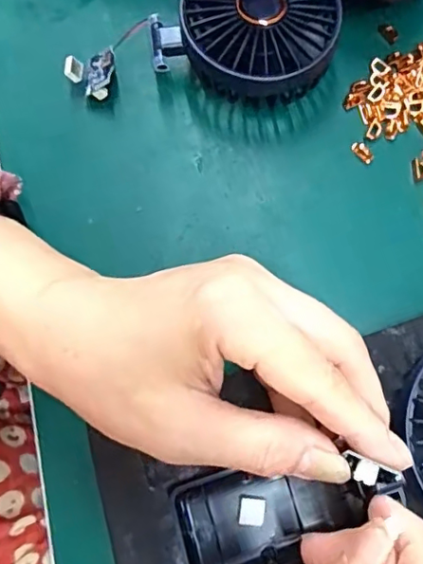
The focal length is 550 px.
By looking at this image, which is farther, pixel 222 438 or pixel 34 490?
pixel 34 490

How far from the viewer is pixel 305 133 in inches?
12.54

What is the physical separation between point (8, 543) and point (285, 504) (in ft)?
0.505

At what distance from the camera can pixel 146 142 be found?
1.045 feet

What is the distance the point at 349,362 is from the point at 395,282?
11.5 cm

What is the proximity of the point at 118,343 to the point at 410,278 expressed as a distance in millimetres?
178

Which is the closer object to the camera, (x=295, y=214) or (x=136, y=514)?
(x=136, y=514)

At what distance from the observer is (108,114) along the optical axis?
1.077ft

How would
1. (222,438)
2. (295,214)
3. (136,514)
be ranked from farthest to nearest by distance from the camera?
(295,214) > (136,514) > (222,438)

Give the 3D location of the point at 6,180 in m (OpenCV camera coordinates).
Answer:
(-0.093, -0.049, 0.266)

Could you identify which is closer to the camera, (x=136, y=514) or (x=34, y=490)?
(x=136, y=514)

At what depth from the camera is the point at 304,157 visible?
1.027 ft

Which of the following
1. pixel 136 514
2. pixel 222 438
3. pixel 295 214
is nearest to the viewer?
pixel 222 438

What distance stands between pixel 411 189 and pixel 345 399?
167mm

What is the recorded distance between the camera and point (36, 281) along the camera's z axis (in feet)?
0.737

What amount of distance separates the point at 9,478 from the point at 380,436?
0.218 m

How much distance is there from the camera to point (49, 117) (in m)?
0.330

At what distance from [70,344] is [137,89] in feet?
0.614

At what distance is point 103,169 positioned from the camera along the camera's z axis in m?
0.318

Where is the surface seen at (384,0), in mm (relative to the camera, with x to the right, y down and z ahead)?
(106, -172, 313)

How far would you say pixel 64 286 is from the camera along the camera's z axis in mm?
217

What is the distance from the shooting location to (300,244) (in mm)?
302

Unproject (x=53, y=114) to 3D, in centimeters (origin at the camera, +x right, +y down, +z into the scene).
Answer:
(-9.0, -10.0, 33.0)
